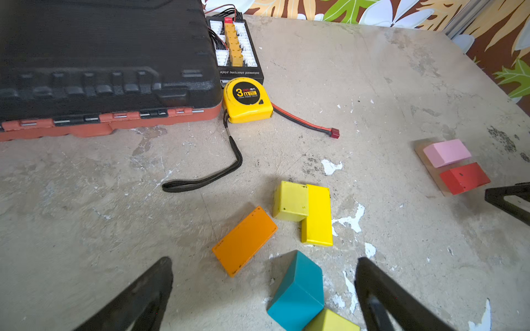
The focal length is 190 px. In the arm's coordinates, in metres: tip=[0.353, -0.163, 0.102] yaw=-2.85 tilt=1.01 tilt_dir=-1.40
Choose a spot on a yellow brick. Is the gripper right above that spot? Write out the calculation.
Yellow brick: pixel (328, 321)
Spot straight below the gripper: (243, 276)
Gap right in the image: about 0.064 m
Gap up in the image: about -0.029 m
Image right, in the arm's axes = (cos(yaw), sin(yaw)) = (cos(-2.85), sin(-2.85)) = (-0.958, -0.287)
Image up, in the arm's axes = (-sin(yaw), cos(yaw)) = (0.287, -0.958)
Move = gap right * image right + gap up * image up = 0.064 * (-0.958, -0.287) + (-0.029) * (0.287, -0.958) = (-0.070, 0.009) m
Goal = tip + move = (0.353, -0.163) + (-0.070, 0.009) = (0.283, -0.154) m
Length of the move = sqrt((-0.070)^2 + 0.009^2) = 0.071 m
Lined up (within 0.02 m)? 0.071 >= 0.02, so no
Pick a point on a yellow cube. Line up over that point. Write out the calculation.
Yellow cube: pixel (291, 194)
Spot straight below the gripper: (243, 276)
Gap right in the image: about 0.041 m
Gap up in the image: about 0.064 m
Image right, in the arm's axes = (cos(yaw), sin(yaw)) = (cos(-2.85), sin(-2.85)) = (-0.958, -0.287)
Image up, in the arm's axes = (-sin(yaw), cos(yaw)) = (0.287, -0.958)
Move = gap right * image right + gap up * image up = 0.041 * (-0.958, -0.287) + 0.064 * (0.287, -0.958) = (-0.021, -0.073) m
Goal = tip + move = (0.353, -0.163) + (-0.021, -0.073) = (0.332, -0.236) m
Length of the move = sqrt((-0.021)^2 + (-0.073)^2) = 0.076 m
Lined up before the move (within 0.02 m)? 0.076 >= 0.02, so no
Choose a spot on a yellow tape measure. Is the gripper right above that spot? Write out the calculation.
Yellow tape measure: pixel (245, 98)
Spot straight below the gripper: (243, 276)
Gap right in the image: about -0.009 m
Gap up in the image: about 0.179 m
Image right, in the arm's axes = (cos(yaw), sin(yaw)) = (cos(-2.85), sin(-2.85)) = (-0.958, -0.287)
Image up, in the arm's axes = (-sin(yaw), cos(yaw)) = (0.287, -0.958)
Move = gap right * image right + gap up * image up = -0.009 * (-0.958, -0.287) + 0.179 * (0.287, -0.958) = (0.060, -0.169) m
Goal = tip + move = (0.353, -0.163) + (0.060, -0.169) = (0.413, -0.332) m
Length of the move = sqrt(0.060^2 + (-0.169)^2) = 0.179 m
Lined up (within 0.02 m)? 0.179 >= 0.02, so no
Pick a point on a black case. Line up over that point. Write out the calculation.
Black case: pixel (92, 56)
Spot straight below the gripper: (243, 276)
Gap right in the image: about -0.154 m
Gap up in the image: about 0.163 m
Image right, in the arm's axes = (cos(yaw), sin(yaw)) = (cos(-2.85), sin(-2.85)) = (-0.958, -0.287)
Image up, in the arm's axes = (-sin(yaw), cos(yaw)) = (0.287, -0.958)
Move = gap right * image right + gap up * image up = -0.154 * (-0.958, -0.287) + 0.163 * (0.287, -0.958) = (0.194, -0.112) m
Goal = tip + move = (0.353, -0.163) + (0.194, -0.112) = (0.547, -0.275) m
Length of the move = sqrt(0.194^2 + (-0.112)^2) = 0.224 m
Lined up before the move (within 0.02 m)? 0.224 >= 0.02, so no
